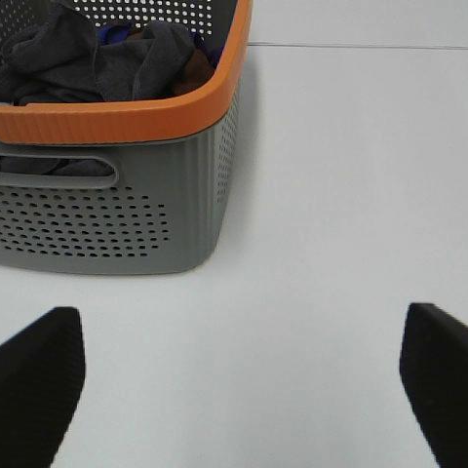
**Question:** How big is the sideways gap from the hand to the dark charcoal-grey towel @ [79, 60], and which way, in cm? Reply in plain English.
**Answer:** The left/right gap between the gripper fingers and the dark charcoal-grey towel @ [79, 60] measures 15.2 cm left.

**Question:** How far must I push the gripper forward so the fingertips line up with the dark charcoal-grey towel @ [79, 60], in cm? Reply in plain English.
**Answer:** Depth-wise, along the approach, the dark charcoal-grey towel @ [79, 60] lies in front of the fingers by 39.2 cm.

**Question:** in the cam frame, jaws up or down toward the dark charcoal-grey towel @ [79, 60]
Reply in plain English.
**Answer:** Seen from the hand camera, aiming at the dark charcoal-grey towel @ [79, 60] calls for a shift up.

